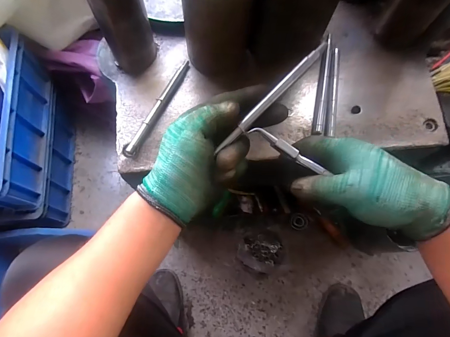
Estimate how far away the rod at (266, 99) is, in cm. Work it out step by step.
Endpoints: (327, 41), (215, 154)
True span: about 16.4 cm
Apparent span = sqrt((327 - 215)^2 + (154 - 41)^2) = 159 px
Focal length: about 280 px
Distance from the camera = focal length * true span / apparent span = 280 * 16.4 / 159 = 28.9 cm
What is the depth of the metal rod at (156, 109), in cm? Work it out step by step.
Endpoints: (189, 64), (125, 157)
True span: about 16.1 cm
Apparent span = sqrt((189 - 125)^2 + (157 - 64)^2) = 113 px
Distance from the camera = focal length * true span / apparent span = 280 * 16.1 / 113 = 39.9 cm
